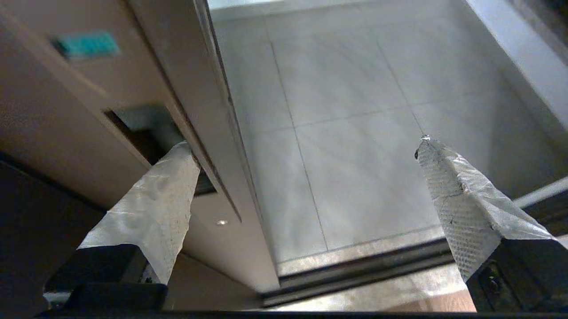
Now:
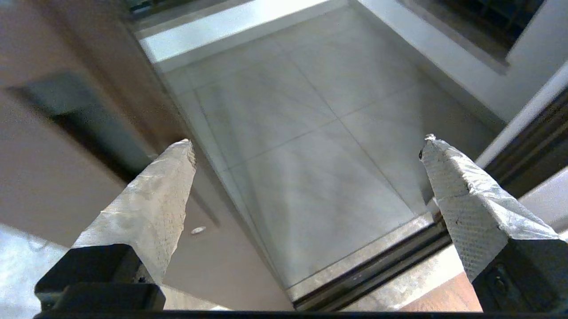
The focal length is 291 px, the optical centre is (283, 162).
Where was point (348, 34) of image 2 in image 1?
[437, 22]
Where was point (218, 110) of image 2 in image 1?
[292, 69]
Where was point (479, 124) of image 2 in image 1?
[552, 148]
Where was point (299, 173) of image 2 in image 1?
[359, 149]
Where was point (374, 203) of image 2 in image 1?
[427, 195]
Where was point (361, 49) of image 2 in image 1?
[446, 41]
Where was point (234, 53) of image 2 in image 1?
[316, 15]
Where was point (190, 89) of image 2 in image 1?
[267, 41]
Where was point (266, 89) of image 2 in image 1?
[343, 59]
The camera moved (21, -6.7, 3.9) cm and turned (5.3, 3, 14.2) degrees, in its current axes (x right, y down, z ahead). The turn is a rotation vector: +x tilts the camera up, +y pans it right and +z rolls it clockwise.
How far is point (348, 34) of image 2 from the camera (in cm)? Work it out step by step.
In image 1: (437, 22)
Lens distortion: small
With the camera's turn undone = (437, 22) rotated by (-5.3, -3, -14.2) degrees = (379, 27)
Shift in x = 379 - 348 = 31 px
Pixels from centre = 379 - 283 = 96 px
Depth = (focal length * move right - pixels from centre * move ahead) / shift = (291 * 21 - 96 * 3.9) / 31 = (6111 - 374.4) / 31 = 5736.6 / 31 = 185.1 cm
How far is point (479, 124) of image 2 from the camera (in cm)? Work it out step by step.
In image 1: (552, 148)
Lens distortion: small
With the camera's turn undone = (552, 148) rotated by (-5.3, -3, -14.2) degrees = (515, 114)
Shift in x = 515 - 479 = 36 px
Pixels from centre = 515 - 283 = 232 px
Depth = (focal length * move right - pixels from centre * move ahead) / shift = (291 * 21 - 232 * 3.9) / 36 = (6111 - 904.8) / 36 = 5206.2 / 36 = 144.6 cm
